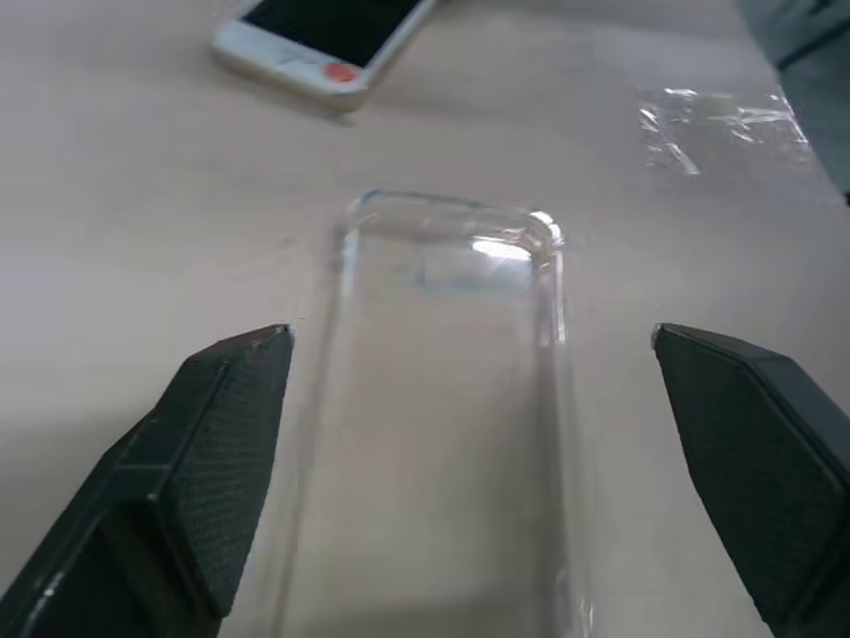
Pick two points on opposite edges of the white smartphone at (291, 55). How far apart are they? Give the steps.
Real size ≈ 6.0 cm
Edges: (217, 55), (397, 55)
Size in the image = 397 − 217 = 180 px
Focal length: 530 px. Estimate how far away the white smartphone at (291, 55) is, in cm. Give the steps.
Depth = focal length × real size / size in the image = 530 × 6.0 / 180 = 17.7 cm
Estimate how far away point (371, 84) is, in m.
0.171
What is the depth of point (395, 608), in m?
0.096
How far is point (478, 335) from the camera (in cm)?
13.0
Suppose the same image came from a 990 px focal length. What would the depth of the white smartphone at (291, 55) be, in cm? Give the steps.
Depth = focal length × real size / size in the image = 990 × 6.0 / 180 = 33.0 cm
